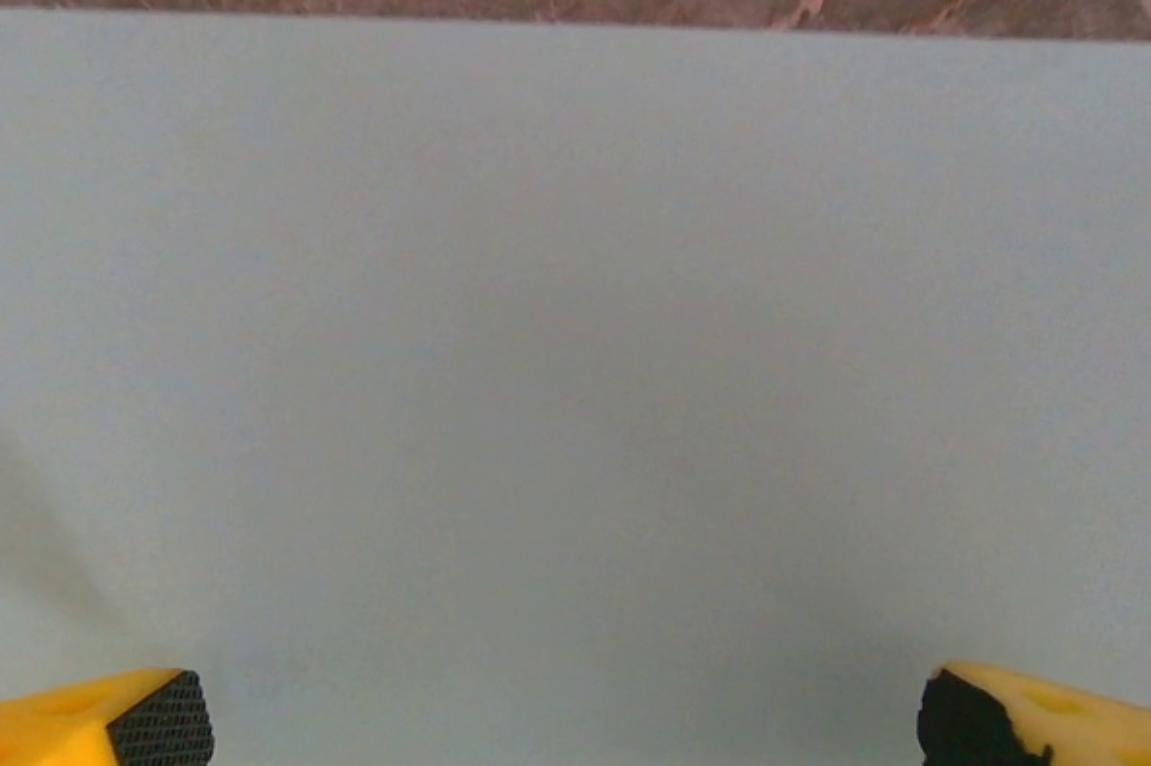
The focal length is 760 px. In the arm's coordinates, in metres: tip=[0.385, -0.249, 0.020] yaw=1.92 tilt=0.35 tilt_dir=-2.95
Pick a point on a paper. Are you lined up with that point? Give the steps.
Paper: at (546, 384)
Going straight down, the gripper lands at: (543, 679)
Error right in the image ≈ 0.001 m
Error up in the image ≈ 0.039 m
Image right, in the arm's axes = (cos(yaw), sin(yaw)) = (cos(1.92), sin(1.92)) = (-0.342, 0.940)
Image up, in the arm's axes = (-sin(yaw), cos(yaw)) = (-0.940, -0.342)
Move = error right × image right + error up × image up = 0.001 × (-0.342, 0.940) + 0.039 × (-0.940, -0.342) = (-0.037, -0.012) m
New position = tip + move = (0.385, -0.249) + (-0.037, -0.012) = (0.348, -0.261) m
Distance to move = √((-0.037)² + (-0.012)²) = 0.039 m
Lined up (within 0.02 m)? 0.039 ≥ 0.02, so no
